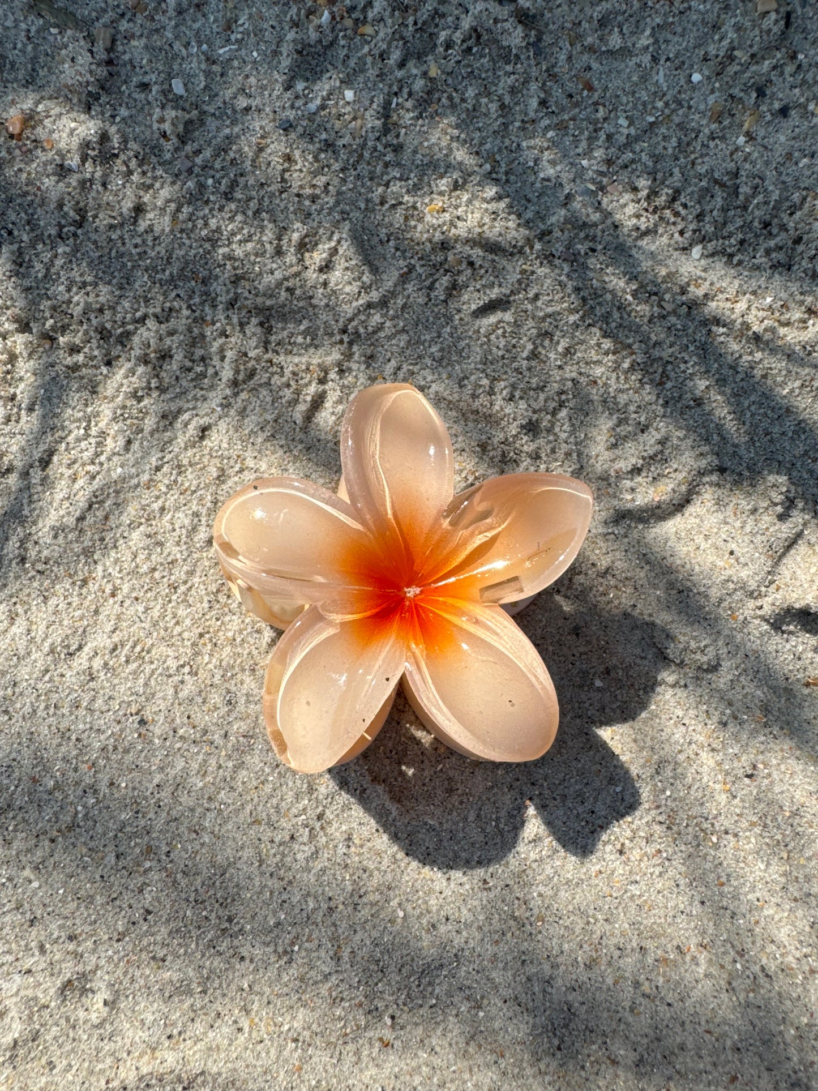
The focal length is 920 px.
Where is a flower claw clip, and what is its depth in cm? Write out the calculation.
Position in the image: (401, 590)
Opposite edges: (348, 407), (453, 747)
Size in the image = sqrt((453 - 348)**2 + (747 - 407)**2) = 356 px
True size ~ 7.2 cm
Distance = focal length * true size / size in the image = 920 * 7.2 / 356 = 18.6 cm
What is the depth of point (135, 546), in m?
0.21
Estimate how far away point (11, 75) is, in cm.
21.1
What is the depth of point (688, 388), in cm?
22.0
